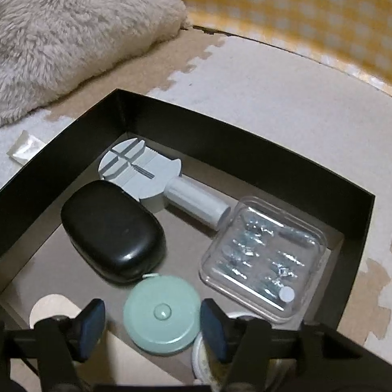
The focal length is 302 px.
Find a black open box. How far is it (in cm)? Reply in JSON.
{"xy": [229, 127], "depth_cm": 17.8}
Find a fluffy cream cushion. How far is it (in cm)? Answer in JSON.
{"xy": [35, 23], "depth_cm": 24.8}
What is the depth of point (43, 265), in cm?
21.4
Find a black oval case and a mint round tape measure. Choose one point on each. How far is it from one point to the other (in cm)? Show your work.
Black oval case: at (112, 230), depth ≈ 18.8 cm
Mint round tape measure: at (161, 320), depth ≈ 17.3 cm
Difference across the image ≈ 6.1 cm
Depth difference = 18.8 - 17.3 = 1.5 cm
Distance = √(difference across the image² + depth difference²) = √(6.1² + 1.5²) = 6.3 cm
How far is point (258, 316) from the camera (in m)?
0.179
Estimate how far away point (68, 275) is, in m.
0.208
